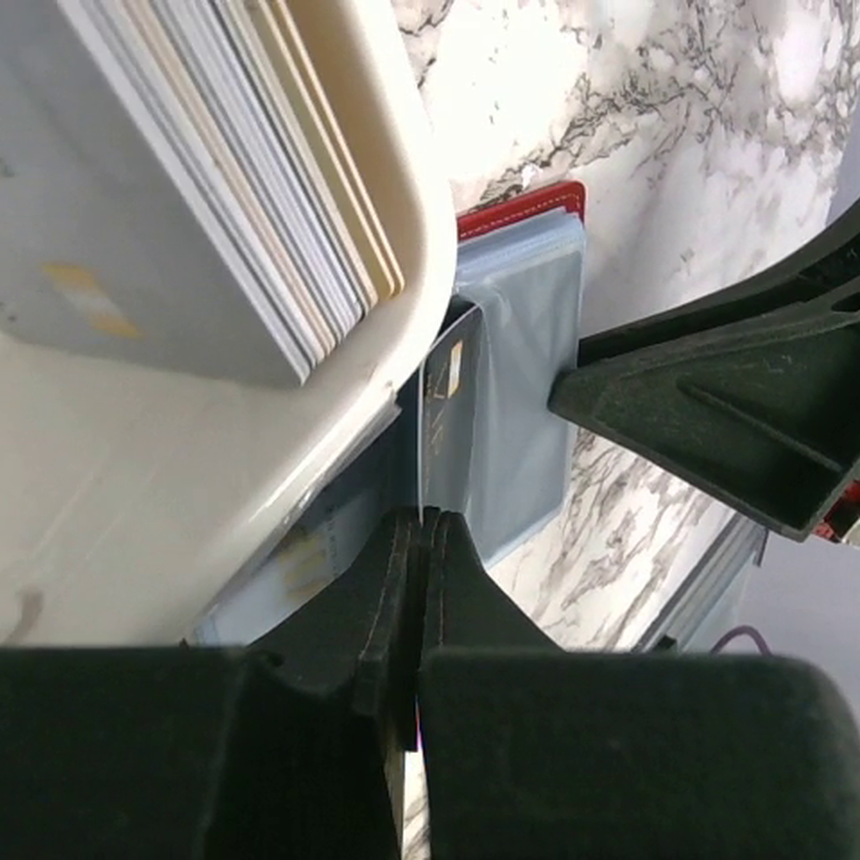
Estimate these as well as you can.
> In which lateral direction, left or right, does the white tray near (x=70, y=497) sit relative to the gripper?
left
